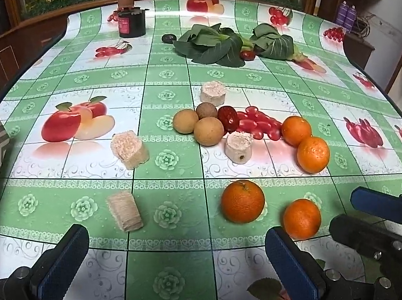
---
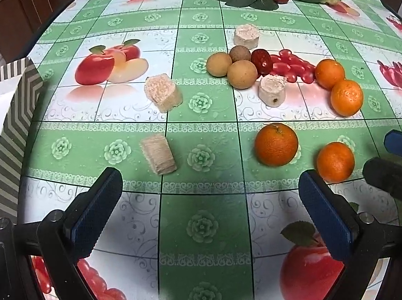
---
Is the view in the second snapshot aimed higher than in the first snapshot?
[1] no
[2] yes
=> 1
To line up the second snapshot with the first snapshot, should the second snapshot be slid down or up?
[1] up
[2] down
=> 2
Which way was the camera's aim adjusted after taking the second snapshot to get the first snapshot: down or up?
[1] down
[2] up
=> 2
